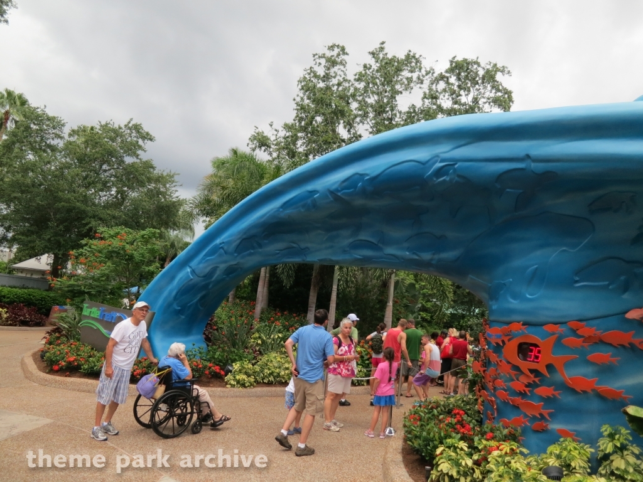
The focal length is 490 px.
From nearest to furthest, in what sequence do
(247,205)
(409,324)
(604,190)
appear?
(604,190) → (247,205) → (409,324)

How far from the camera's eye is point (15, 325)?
1900 cm

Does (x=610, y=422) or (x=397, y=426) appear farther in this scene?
(x=397, y=426)

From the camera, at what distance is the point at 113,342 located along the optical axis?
5324 mm

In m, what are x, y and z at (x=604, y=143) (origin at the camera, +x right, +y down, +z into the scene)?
(2.57, -0.89, 4.45)

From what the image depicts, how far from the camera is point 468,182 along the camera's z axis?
5207 mm

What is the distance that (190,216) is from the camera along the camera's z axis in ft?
65.4

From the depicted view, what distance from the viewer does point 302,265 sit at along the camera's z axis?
707 inches

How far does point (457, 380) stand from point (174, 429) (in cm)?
647

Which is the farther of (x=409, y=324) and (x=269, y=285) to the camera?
(x=269, y=285)

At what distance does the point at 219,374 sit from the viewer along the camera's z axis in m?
9.08

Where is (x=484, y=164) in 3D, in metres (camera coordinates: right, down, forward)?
(1.69, -0.80, 5.07)

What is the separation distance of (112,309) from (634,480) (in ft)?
28.1

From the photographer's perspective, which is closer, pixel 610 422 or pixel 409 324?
pixel 610 422

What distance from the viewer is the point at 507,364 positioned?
5070 millimetres

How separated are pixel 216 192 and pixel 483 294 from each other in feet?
45.6

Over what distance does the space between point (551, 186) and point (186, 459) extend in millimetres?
4518

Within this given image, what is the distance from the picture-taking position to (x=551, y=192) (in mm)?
4812

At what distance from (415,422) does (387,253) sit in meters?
2.18

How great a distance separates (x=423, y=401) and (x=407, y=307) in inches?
536

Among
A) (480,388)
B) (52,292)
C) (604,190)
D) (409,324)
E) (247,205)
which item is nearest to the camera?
(604,190)

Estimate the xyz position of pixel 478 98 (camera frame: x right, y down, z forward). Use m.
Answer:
(6.57, -5.94, 20.45)

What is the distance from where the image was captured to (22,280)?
1099 inches
